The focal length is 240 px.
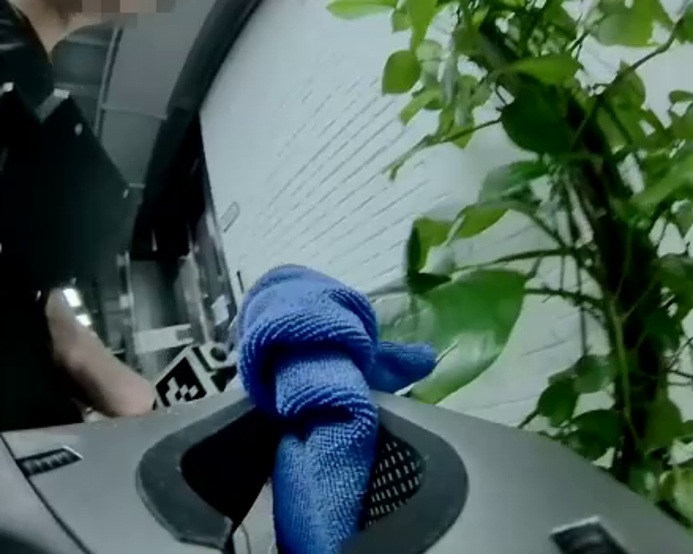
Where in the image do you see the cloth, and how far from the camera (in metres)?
(310, 382), 0.070 metres

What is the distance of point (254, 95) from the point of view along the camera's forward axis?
4.066 ft

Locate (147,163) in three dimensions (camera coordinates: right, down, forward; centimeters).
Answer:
(-201.6, -117.8, 178.0)

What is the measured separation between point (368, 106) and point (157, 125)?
79.49 inches

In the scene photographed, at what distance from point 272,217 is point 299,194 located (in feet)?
0.74

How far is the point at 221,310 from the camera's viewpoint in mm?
2017

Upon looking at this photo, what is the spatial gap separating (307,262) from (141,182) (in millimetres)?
2446

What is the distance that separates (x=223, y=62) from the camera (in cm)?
148.6

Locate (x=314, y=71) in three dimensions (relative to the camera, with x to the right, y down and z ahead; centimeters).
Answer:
(-12.3, -102.0, 94.6)

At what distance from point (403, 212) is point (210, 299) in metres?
2.13

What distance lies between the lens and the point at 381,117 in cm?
80.4

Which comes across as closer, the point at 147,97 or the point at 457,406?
the point at 457,406

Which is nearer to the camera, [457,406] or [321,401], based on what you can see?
[321,401]

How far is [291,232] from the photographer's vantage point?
1136 mm

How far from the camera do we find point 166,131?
6.043 feet

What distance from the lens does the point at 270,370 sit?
3.00 inches

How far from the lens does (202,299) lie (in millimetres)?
2327

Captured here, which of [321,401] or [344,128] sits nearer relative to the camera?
[321,401]
